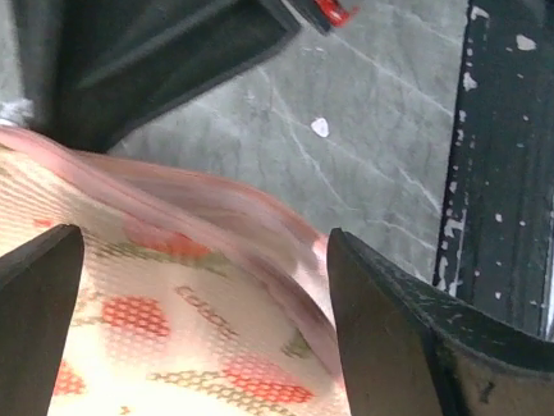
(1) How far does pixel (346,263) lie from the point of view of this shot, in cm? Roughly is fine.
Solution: 13
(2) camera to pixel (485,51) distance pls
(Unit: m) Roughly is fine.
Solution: 0.32
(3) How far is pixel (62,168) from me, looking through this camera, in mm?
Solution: 131
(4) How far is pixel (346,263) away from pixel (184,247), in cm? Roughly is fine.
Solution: 4
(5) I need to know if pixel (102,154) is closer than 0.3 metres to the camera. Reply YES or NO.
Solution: YES
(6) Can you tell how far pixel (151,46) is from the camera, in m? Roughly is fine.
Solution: 0.12
